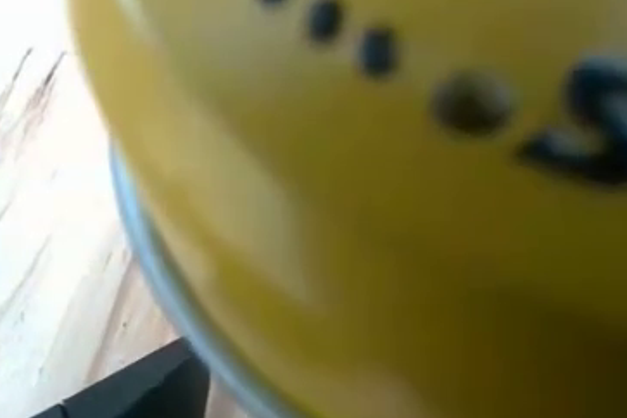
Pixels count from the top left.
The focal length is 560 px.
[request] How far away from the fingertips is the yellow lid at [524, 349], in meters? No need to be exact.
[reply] 0.07 meters
